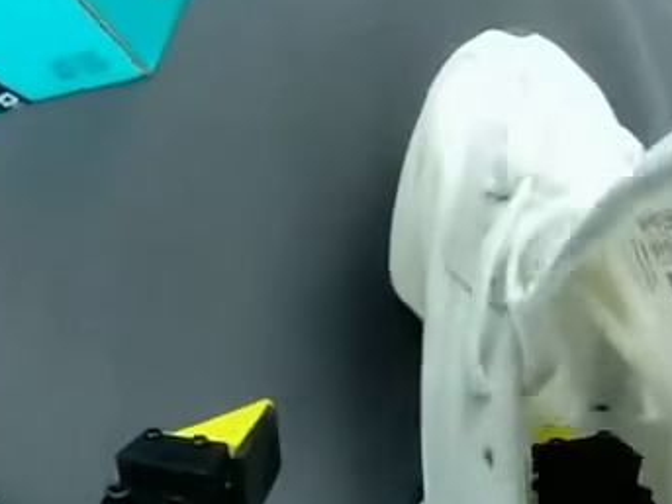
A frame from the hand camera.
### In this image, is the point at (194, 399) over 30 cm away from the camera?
No.

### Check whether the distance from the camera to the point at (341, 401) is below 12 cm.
No.

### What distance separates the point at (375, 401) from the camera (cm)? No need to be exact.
17 cm.

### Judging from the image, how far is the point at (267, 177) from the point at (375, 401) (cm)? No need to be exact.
12 cm.

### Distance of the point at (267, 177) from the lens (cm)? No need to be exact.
20 cm.

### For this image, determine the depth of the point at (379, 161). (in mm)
192 mm.

